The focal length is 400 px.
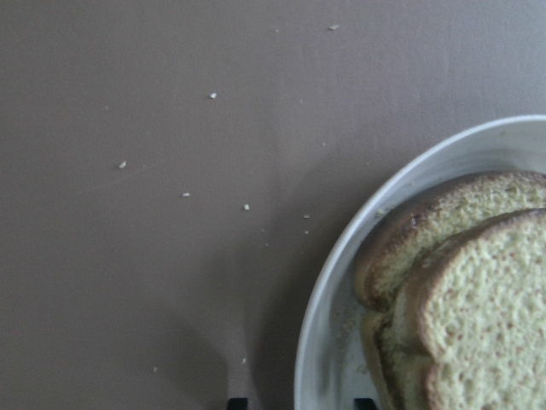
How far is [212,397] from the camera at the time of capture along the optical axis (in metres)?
0.161

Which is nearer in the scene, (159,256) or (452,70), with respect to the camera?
(159,256)

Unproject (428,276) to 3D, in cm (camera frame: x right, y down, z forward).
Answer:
(5.2, 2.3, 13.4)

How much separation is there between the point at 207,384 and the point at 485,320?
107 millimetres

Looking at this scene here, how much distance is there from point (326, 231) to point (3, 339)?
0.127 m

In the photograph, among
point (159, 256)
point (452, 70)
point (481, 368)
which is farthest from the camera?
point (452, 70)

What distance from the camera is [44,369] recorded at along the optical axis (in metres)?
0.146

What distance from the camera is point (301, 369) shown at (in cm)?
14.3

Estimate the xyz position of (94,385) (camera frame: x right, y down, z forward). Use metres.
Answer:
(-0.068, 0.068, 0.151)

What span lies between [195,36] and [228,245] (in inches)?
3.17

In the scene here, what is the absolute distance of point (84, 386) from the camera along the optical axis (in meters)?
0.150

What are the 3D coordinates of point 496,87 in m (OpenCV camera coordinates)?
(0.102, -0.055, 0.181)

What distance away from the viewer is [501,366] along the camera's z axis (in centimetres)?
13.3

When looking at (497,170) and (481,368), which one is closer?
(481,368)

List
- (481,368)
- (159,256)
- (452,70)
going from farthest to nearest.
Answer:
(452,70)
(159,256)
(481,368)

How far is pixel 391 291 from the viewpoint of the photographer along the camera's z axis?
0.151m

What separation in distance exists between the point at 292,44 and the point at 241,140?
0.141ft

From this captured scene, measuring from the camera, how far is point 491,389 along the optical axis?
0.131 m

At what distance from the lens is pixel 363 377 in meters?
0.162

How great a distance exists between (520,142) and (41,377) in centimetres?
20.8

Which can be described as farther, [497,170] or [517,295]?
[497,170]

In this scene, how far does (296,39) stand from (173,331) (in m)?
0.125

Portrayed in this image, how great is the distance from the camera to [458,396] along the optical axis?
0.128 metres
